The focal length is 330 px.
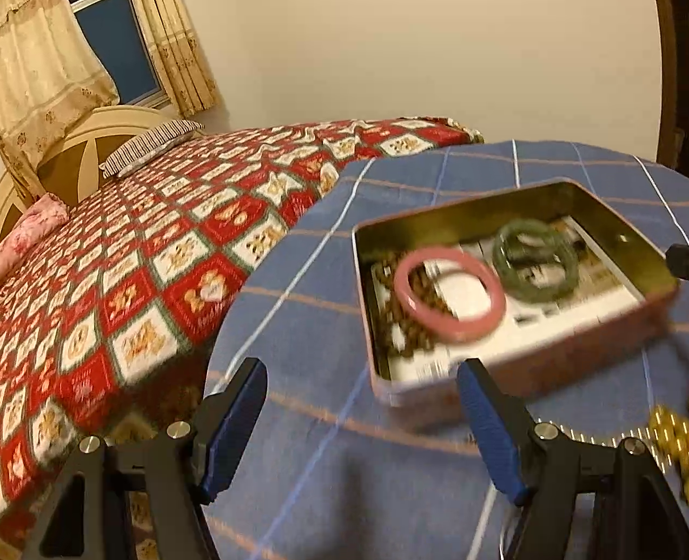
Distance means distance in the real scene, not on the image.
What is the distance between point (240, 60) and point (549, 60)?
2082 mm

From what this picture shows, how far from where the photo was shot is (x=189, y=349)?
0.319 meters

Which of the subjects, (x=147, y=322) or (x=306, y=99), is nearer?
(x=147, y=322)

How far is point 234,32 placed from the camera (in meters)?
1.865

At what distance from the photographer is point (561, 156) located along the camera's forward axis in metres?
0.356

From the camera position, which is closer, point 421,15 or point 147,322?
point 147,322

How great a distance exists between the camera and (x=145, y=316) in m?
0.338

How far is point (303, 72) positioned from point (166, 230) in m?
1.889

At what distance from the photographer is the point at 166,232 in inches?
18.96

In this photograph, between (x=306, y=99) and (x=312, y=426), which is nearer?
(x=312, y=426)

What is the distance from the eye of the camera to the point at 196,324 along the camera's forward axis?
0.327m

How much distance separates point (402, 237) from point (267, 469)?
0.199 m

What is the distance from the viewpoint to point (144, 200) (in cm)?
84.0

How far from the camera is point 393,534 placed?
0.121 metres

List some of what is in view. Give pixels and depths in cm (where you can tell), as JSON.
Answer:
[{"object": "open pink tin", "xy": [547, 368], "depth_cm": 14.3}, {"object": "pink bangle", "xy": [449, 294]}, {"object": "green bangle", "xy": [536, 260]}, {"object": "red patterned cover", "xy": [103, 282], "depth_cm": 42.6}]

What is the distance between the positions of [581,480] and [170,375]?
357 mm

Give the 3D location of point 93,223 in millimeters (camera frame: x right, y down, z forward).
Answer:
(-861, -186, 885)

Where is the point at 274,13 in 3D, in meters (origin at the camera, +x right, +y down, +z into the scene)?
(-0.493, -1.761, 1.651)
